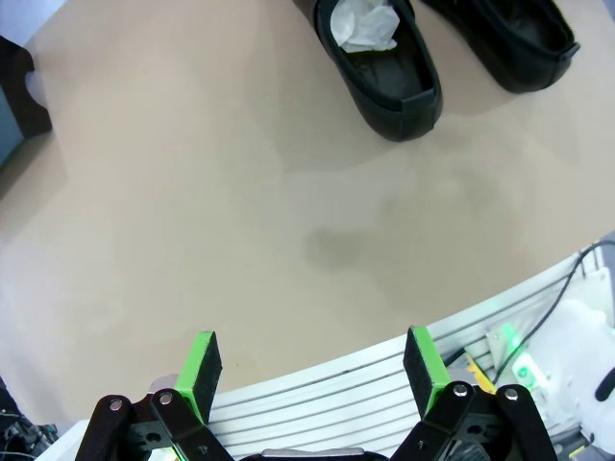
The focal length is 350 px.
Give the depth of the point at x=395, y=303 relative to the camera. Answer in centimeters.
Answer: 34.4cm
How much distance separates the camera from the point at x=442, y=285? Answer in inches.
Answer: 13.1in
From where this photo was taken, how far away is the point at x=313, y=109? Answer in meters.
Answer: 0.321m
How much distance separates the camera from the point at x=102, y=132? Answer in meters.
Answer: 0.358m
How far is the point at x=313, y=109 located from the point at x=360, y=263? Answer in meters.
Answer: 0.157m
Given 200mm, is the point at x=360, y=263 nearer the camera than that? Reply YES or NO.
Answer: NO
